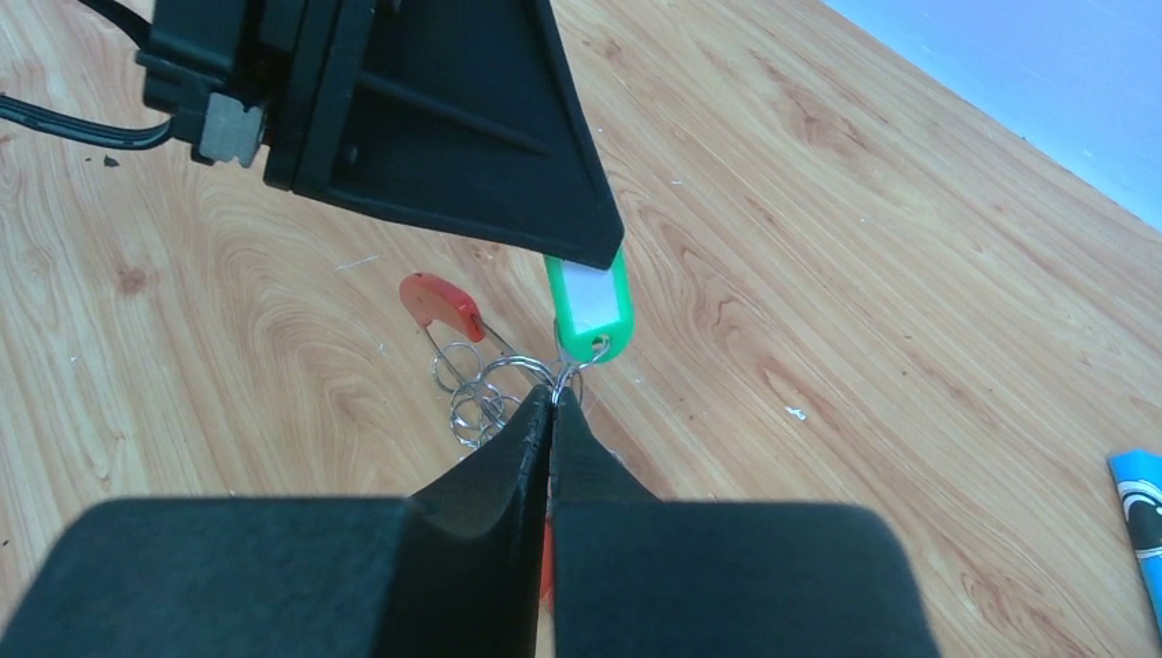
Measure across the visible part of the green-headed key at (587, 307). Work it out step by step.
Real span ≈ 2.2 cm
Edges: (556, 312), (632, 301)
Apparent span = sqrt((632 - 556)^2 + (312 - 301)^2) = 77 px
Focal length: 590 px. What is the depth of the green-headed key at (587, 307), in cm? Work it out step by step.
Distance = focal length * real span / apparent span = 590 * 2.2 / 77 = 16.9 cm
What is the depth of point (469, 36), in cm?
11.9
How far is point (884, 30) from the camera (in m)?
0.535
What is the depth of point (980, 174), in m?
0.430
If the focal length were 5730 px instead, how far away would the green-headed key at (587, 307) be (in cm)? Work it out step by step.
Distance = focal length * real span / apparent span = 5730 * 2.2 / 77 = 163.7 cm
